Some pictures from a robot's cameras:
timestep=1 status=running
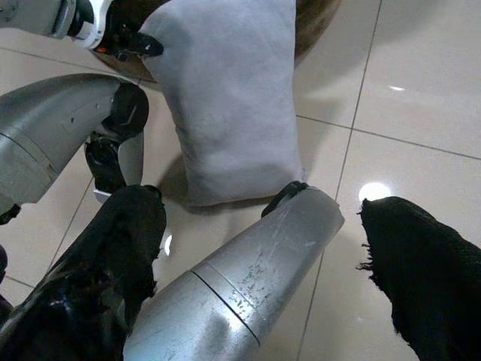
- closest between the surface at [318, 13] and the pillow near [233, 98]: pillow near [233, 98]
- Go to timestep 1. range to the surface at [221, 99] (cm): 46.9
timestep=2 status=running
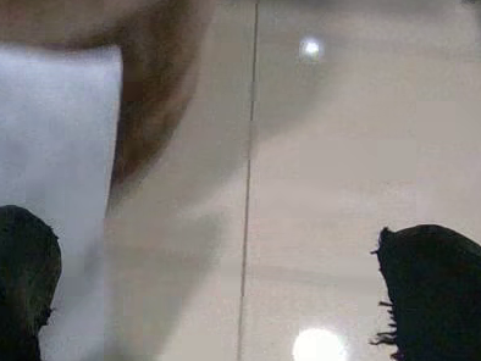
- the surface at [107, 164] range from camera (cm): 45.7
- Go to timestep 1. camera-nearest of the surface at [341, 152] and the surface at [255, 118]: surface at [255, 118]
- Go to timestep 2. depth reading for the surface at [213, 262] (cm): 72.4
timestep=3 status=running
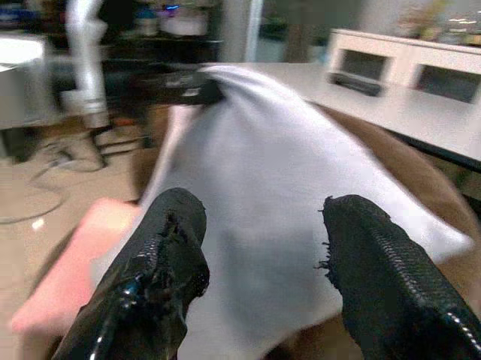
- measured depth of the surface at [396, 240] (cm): 6.9
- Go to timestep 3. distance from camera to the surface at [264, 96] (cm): 24.7
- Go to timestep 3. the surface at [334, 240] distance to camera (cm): 9.7
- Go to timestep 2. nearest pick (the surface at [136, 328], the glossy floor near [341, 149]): surface at [136, 328]
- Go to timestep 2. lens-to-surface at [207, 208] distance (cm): 78.7
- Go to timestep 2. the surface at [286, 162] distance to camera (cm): 86.0
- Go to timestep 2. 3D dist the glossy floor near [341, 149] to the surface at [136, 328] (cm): 46.7
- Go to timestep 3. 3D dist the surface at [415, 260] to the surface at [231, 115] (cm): 21.5
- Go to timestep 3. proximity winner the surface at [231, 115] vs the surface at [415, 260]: surface at [415, 260]
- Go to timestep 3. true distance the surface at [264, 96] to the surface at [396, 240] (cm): 19.5
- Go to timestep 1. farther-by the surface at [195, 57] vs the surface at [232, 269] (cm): 21.3
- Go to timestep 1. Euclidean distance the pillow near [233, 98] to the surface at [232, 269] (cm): 31.4
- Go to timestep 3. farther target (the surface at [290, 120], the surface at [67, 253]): surface at [67, 253]
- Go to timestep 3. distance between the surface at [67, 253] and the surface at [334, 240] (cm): 58.3
